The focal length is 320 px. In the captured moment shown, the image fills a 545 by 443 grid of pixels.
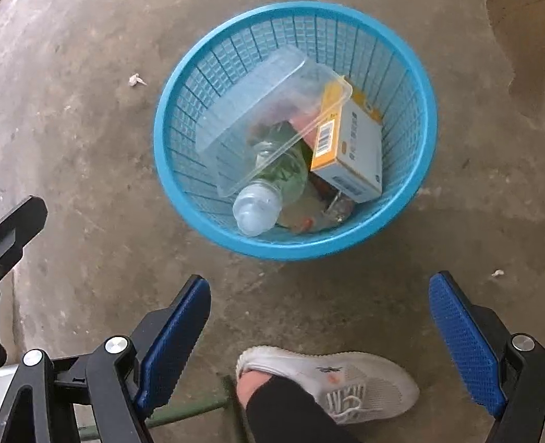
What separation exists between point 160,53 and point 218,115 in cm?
37.4

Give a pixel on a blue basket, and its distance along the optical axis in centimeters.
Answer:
[419, 82], 23.3 centimeters

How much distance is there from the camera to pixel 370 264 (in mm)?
430

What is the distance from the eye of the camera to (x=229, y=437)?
433 millimetres

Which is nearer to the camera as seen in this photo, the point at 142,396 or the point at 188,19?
the point at 142,396

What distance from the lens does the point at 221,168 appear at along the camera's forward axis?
0.993 feet

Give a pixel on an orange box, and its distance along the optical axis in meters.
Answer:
(349, 150), 0.269 meters

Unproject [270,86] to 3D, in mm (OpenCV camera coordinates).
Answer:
(-4, -131, 295)

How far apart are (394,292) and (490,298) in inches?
6.09

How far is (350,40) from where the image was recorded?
0.283 meters

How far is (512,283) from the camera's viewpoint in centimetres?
38.4

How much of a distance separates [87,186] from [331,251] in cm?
51.1

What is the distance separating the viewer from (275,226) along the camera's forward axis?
298mm

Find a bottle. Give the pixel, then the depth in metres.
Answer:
[265, 191], 0.272 metres

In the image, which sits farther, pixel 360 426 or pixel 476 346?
pixel 360 426

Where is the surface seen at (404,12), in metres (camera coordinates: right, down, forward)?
(0.234, -0.387, 0.467)

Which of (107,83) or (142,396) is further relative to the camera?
(107,83)

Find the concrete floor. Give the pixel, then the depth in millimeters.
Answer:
[495, 176], 406 millimeters

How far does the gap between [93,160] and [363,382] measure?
0.586m

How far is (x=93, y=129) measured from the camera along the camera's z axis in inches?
21.95

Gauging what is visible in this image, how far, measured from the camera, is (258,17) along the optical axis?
0.278m

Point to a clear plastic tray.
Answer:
(255, 103)
